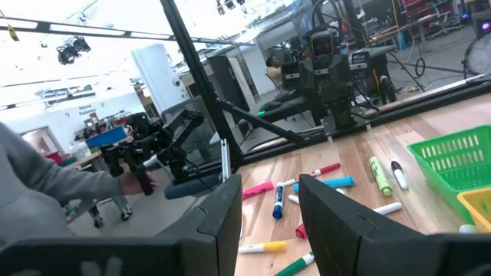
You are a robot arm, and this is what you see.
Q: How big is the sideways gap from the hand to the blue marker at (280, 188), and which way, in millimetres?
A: right by 61
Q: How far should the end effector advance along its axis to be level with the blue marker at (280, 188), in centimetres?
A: 37.3
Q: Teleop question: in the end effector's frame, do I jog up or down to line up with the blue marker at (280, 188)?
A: down
